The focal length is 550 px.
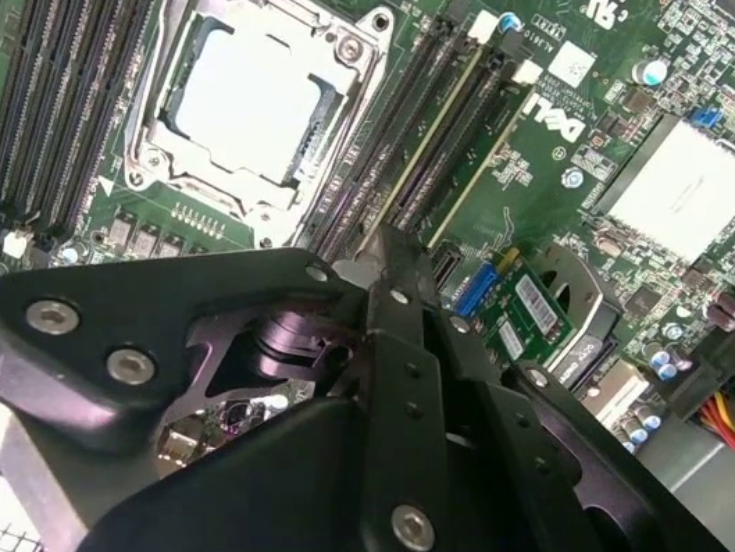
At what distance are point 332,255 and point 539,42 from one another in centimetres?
11.0

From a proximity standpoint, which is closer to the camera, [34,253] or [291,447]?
[291,447]

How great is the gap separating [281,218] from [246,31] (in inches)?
2.71

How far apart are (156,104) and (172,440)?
0.486ft

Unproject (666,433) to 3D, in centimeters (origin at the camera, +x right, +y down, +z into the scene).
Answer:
(14.3, 7.5, 26.2)

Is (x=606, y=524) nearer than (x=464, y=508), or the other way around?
(x=464, y=508)

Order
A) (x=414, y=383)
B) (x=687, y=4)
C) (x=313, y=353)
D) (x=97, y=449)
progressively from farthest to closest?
1. (x=687, y=4)
2. (x=313, y=353)
3. (x=414, y=383)
4. (x=97, y=449)

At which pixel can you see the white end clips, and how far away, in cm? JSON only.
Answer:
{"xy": [484, 24], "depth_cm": 17.7}

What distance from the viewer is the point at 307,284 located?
115 millimetres

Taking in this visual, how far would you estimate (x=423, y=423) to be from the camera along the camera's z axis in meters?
0.084

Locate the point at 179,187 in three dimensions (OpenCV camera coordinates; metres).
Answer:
(-0.073, -0.034, 0.212)

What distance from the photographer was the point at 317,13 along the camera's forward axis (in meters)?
0.186

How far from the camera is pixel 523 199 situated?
0.220 metres

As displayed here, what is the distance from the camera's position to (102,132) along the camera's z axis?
206 mm

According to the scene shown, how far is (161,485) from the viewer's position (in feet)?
0.207

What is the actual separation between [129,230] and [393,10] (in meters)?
0.131

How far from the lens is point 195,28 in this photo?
0.188 metres

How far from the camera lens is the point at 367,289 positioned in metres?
0.133
